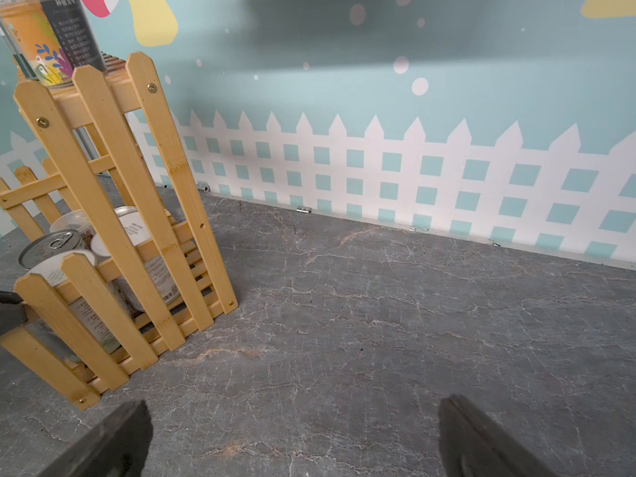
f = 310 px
Could you tell me how far to the left or right the white-lidded jar at (56, 278) is from the fingers?
left by 234 mm

Along the direction of approach, how far does the tin can at (56, 242) lie ahead of the tips?
251 mm

Give me the side offset to the tin can at (56, 242), measured from the fingertips.
left by 271 mm

At what distance from the camera does the white-lidded jar at (56, 278) appear?
302 mm

